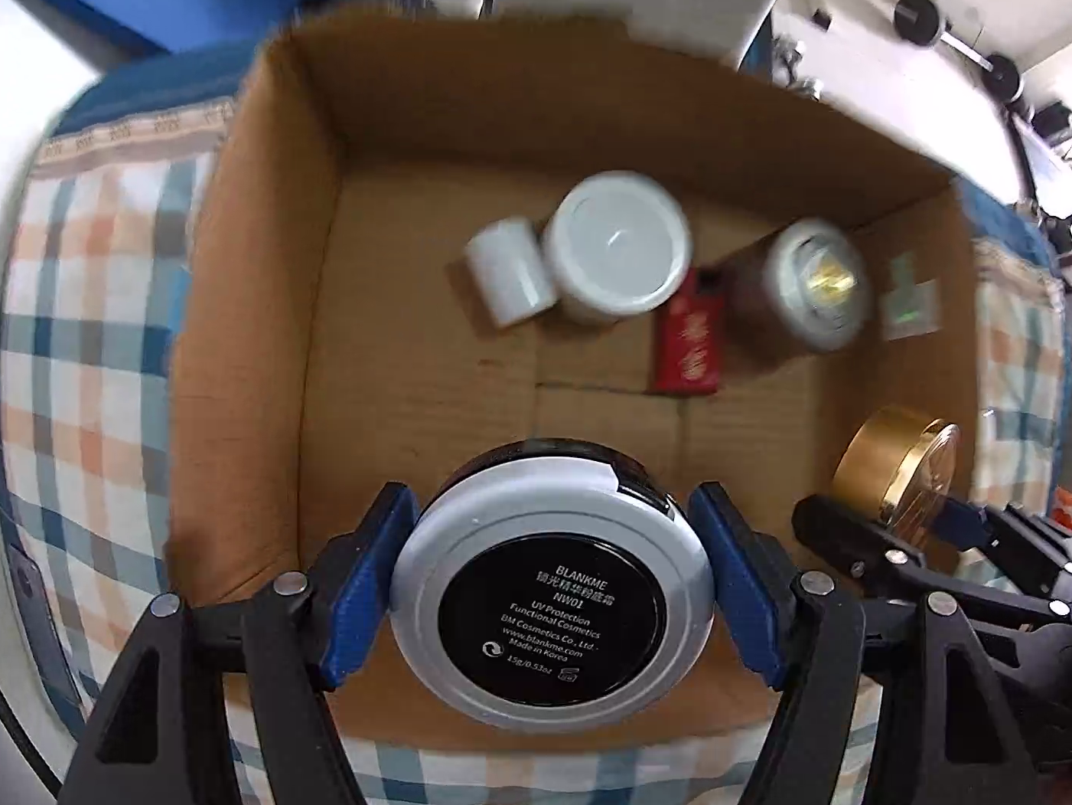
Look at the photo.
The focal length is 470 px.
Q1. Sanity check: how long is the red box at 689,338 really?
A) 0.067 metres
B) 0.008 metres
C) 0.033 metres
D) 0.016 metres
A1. A

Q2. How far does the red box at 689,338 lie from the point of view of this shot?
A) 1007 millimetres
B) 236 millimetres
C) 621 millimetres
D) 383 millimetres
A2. B

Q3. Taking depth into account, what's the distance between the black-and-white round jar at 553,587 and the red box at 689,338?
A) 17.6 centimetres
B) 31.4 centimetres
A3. A

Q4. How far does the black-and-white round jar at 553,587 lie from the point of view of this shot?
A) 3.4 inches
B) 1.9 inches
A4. A

